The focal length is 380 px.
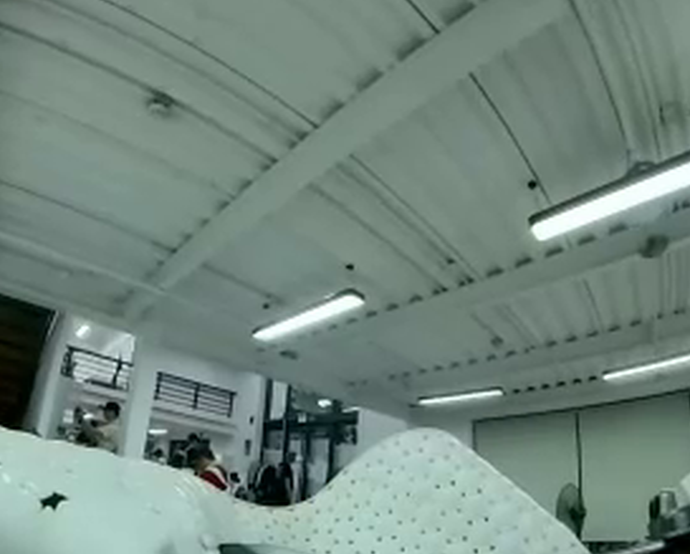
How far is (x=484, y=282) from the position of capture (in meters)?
3.24

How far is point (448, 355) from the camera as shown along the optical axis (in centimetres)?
479.0

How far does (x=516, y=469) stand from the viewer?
5.99 meters

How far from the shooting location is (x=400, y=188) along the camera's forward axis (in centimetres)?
239.9

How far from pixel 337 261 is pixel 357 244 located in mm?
262

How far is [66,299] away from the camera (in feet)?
9.96

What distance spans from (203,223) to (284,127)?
96.1 centimetres

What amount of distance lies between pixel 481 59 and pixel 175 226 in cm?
204.0

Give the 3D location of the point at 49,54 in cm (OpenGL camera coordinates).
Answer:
(-121.3, 112.1, -135.8)

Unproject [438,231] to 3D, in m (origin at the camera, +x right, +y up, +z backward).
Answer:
(0.626, 0.308, -2.754)

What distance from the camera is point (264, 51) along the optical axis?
161.3 cm

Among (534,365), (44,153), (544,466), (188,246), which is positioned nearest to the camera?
(44,153)

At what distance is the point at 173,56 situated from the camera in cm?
154.7

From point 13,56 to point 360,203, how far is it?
6.670 feet

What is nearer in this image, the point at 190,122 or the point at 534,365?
the point at 190,122

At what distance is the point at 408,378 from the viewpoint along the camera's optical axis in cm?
559.4

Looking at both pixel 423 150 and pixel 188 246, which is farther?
pixel 188 246

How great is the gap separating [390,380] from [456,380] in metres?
0.95

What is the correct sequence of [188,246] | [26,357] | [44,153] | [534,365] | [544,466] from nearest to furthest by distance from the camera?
[44,153] < [188,246] < [26,357] < [534,365] < [544,466]

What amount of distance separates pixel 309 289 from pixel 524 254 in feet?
5.54

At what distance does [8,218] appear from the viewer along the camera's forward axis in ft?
7.20

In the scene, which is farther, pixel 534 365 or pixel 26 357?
pixel 534 365

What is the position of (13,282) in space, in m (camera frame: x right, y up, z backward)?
(-3.037, 0.115, -2.747)
